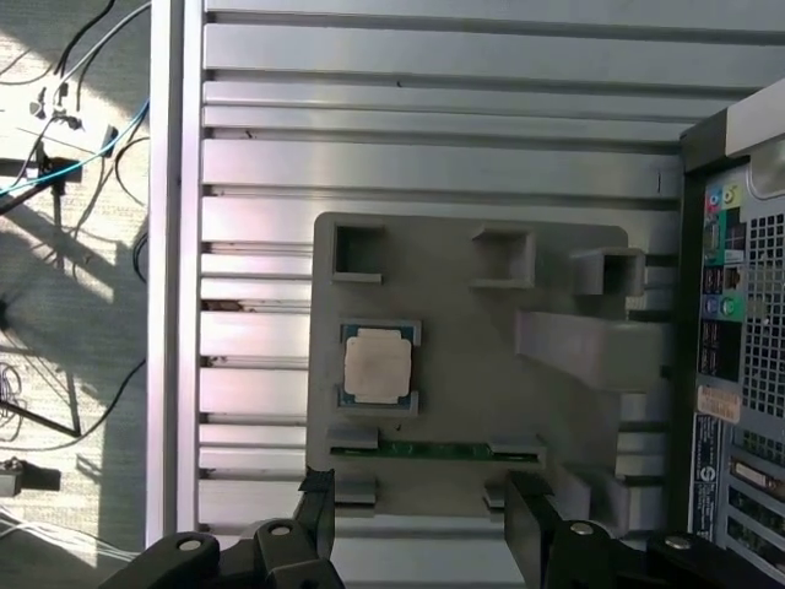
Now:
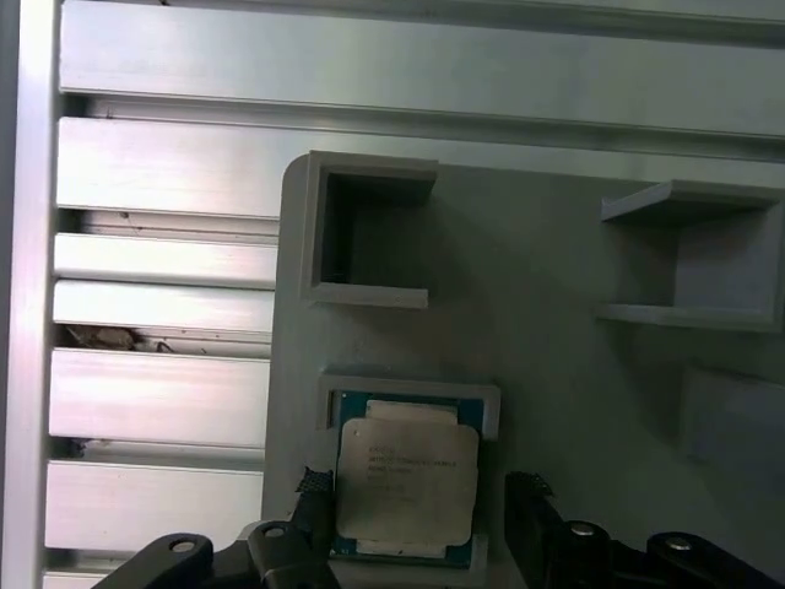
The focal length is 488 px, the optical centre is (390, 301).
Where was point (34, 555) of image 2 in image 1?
[194, 416]
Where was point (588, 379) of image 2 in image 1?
[467, 317]
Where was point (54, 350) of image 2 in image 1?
[201, 312]
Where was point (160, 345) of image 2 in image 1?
[251, 309]
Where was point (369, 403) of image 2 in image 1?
[359, 329]
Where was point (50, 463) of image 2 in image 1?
[201, 369]
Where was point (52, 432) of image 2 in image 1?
[201, 353]
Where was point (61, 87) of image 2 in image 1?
[203, 181]
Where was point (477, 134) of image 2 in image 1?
[409, 197]
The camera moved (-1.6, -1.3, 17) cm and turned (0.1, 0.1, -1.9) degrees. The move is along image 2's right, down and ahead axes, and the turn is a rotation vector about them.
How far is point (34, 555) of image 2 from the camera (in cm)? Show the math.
Same point in image 1: (194, 416)
Lens distortion: small
Without the rotation = (194, 416) rotated by (-0.1, -0.1, 1.9) degrees = (189, 410)
Shift in x = 189 - 34 = 155 px
Pixels from centre = 189 - 390 = -201 px
Depth = (focal length * move right - pixels from centre * move ahead) / shift = (488 * (-1.6) - (-201) * 17) / 155 = (-780.8 - (-3417)) / 155 = 2636.2 / 155 = 17.0 cm
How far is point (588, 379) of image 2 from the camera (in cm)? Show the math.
Same point in image 1: (467, 317)
Lens distortion: small
Without the rotation = (467, 317) rotated by (-0.1, -0.1, 1.9) degrees = (466, 320)
Shift in x = 466 - 588 = -122 px
Pixels from centre = 466 - 390 = 76 px
Depth = (focal length * move right - pixels from centre * move ahead) / shift = (488 * (-1.6) - 76 * 17) / (-122) = (-780.8 - 1292) / (-122) = -2072.8 / (-122) = 17.0 cm
